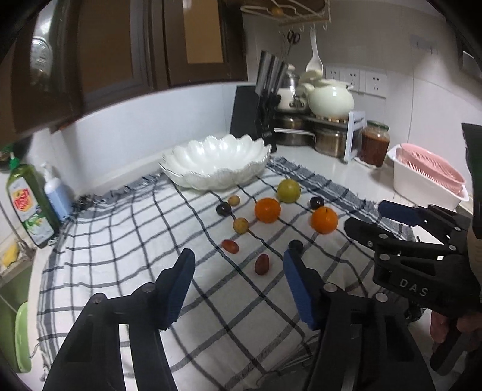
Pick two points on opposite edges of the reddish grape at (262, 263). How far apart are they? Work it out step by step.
Actual size ≈ 3.0 cm
Opposite edges: (262, 253), (262, 275)
Size in pixels = 275 - 253 = 22 px
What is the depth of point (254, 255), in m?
0.261
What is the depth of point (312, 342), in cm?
15.0
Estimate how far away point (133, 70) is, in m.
0.454
